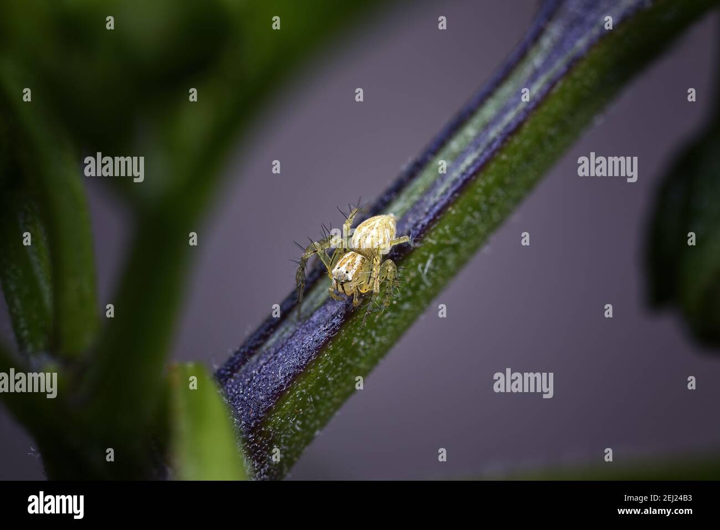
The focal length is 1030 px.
Q: Grasp planning: width of the spider at (355, 258), in centimetres?
A: Maybe 0.9 centimeters.
